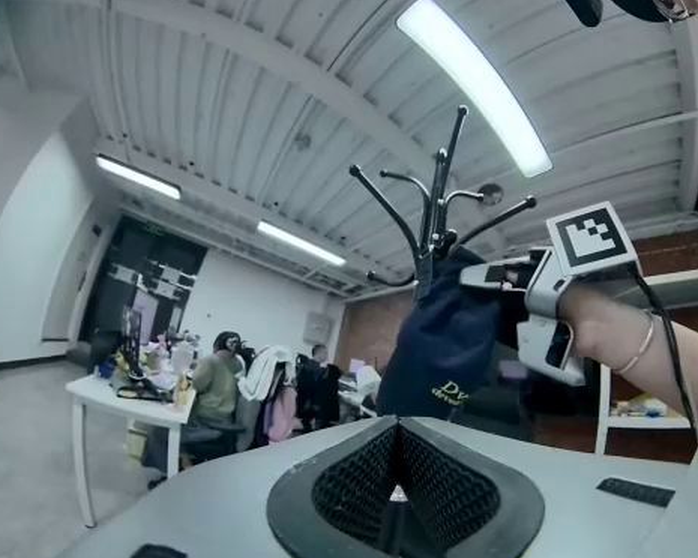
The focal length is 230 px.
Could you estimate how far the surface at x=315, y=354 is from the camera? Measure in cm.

About 284.5 cm.

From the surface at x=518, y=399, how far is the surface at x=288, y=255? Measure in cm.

About 380.7 cm.

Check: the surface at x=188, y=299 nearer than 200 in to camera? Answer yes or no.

Yes.

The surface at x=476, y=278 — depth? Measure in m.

About 0.224 m.

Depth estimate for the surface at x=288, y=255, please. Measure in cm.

About 398.9 cm.

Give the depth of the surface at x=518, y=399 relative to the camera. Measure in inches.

About 33.5 in.

